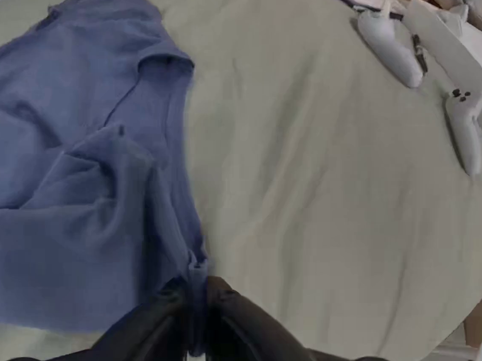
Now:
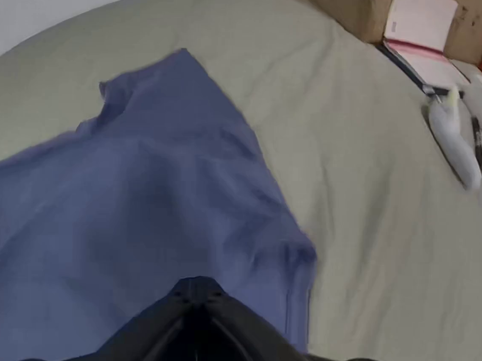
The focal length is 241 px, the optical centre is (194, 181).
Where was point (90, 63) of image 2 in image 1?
[25, 20]
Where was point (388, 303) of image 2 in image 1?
[325, 179]
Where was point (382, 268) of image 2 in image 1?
[310, 142]
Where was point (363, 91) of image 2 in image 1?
[285, 5]
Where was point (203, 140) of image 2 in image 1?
[113, 49]
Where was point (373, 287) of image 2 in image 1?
[301, 160]
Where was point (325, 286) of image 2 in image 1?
[239, 159]
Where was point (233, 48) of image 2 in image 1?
out of view
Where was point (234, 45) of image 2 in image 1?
out of view
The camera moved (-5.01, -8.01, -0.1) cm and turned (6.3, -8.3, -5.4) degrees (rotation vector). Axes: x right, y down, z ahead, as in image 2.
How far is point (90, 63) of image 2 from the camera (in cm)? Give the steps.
Match in image 1: (25, 20)
Lens distortion: too large to triangulate
Estimated depth ≈ 42.5 cm
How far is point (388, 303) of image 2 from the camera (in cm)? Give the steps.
Match in image 1: (325, 179)
Lens distortion: too large to triangulate
Estimated depth ≈ 14.7 cm
